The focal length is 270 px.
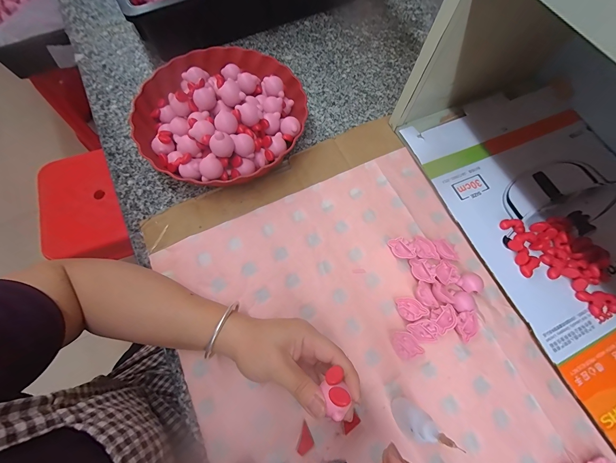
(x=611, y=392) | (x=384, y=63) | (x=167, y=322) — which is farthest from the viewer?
(x=384, y=63)

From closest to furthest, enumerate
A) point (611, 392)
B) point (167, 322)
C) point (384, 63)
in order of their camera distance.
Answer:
point (167, 322), point (611, 392), point (384, 63)

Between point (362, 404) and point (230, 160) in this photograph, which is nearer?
point (362, 404)

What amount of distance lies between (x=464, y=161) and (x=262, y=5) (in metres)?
0.432

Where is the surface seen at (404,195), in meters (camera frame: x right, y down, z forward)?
(0.139, -0.053, 0.385)

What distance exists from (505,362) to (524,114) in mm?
381

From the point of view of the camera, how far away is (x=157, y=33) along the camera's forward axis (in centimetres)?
43.1

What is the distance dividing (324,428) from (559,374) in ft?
0.893

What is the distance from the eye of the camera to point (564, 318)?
0.321 meters

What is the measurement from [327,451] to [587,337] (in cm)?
33.0

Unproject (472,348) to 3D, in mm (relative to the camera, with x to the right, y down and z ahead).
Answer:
(198, 140, 320)

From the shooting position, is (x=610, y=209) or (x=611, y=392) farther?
(x=610, y=209)

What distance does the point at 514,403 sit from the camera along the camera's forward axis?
0.986ft

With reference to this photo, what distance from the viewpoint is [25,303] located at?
213 mm

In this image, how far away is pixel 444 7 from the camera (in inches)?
10.65

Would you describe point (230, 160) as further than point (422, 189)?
No

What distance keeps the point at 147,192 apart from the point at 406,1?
62.0 centimetres

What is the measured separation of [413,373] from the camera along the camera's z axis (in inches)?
12.05

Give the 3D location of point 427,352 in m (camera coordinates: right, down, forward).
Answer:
(0.142, 0.144, 0.317)

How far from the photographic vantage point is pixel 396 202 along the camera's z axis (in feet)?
1.246

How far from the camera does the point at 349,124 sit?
43.7 centimetres

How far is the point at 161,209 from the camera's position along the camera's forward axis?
371 millimetres

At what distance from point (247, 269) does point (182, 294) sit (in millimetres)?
83
